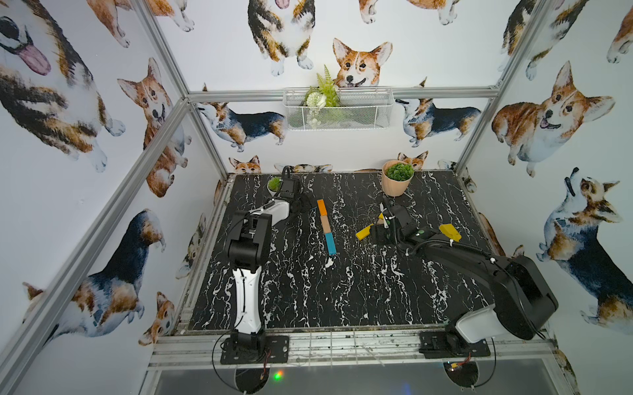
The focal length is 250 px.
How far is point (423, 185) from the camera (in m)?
1.198
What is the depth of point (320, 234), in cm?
101.8
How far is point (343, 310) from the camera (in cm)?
82.7
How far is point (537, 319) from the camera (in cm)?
44.3
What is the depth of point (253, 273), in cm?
59.1
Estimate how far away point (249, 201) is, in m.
1.138
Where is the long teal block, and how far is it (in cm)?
(332, 250), 95.5 cm
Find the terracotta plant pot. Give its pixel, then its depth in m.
(397, 175), 1.076 m
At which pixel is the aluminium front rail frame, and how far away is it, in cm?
(390, 346), 76.8 cm
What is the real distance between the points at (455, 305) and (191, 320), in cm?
89.1
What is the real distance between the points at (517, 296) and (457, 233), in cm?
60.5
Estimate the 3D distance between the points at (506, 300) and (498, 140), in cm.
77.9
